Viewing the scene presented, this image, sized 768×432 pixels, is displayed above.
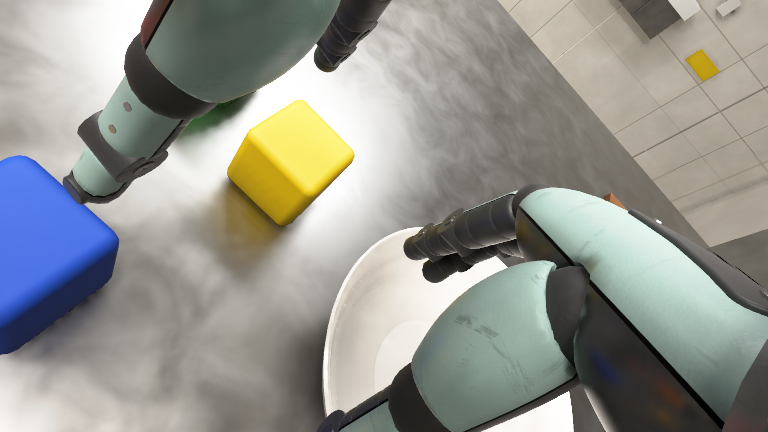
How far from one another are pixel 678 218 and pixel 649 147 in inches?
105.89

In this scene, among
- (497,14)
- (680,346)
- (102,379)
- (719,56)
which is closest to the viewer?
(680,346)

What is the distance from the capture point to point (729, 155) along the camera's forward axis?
292.8cm

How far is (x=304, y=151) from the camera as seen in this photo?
297 mm

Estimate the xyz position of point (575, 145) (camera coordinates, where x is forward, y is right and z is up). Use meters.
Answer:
(0.752, 0.353, 0.130)

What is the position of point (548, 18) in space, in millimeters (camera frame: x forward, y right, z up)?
(2951, 1191, 1430)

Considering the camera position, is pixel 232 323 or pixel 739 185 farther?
pixel 739 185

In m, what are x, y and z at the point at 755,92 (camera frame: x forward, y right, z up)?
(2.657, 2.422, 0.805)

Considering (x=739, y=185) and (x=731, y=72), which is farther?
(x=739, y=185)

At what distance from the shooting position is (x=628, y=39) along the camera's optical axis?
2.81m

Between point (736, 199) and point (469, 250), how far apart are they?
149.75 inches

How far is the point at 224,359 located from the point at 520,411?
0.24m

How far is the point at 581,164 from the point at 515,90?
0.18 m

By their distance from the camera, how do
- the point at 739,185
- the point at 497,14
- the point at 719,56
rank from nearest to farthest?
the point at 497,14 → the point at 719,56 → the point at 739,185

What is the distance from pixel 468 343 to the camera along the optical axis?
7.7 centimetres

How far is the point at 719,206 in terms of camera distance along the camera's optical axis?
304.9 centimetres

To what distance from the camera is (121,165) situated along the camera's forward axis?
9.6 centimetres

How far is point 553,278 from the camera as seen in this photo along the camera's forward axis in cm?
7.6

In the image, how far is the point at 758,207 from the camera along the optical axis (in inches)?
109.13

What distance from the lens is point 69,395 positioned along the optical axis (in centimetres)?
21.9

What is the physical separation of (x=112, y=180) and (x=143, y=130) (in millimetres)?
24

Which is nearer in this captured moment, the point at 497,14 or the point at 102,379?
the point at 102,379

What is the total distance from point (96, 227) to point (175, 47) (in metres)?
0.17
